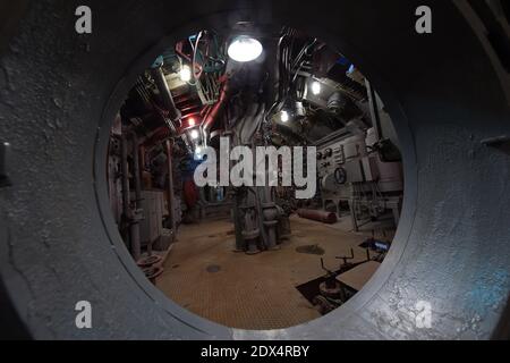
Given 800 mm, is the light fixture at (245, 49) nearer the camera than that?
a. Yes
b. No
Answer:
b
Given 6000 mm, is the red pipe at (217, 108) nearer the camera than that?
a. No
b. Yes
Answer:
b
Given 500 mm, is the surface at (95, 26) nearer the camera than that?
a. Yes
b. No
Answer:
b
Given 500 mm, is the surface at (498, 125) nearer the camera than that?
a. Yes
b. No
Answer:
b
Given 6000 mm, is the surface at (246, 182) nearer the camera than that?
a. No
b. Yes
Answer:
b
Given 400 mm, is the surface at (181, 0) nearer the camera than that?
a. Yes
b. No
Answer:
b
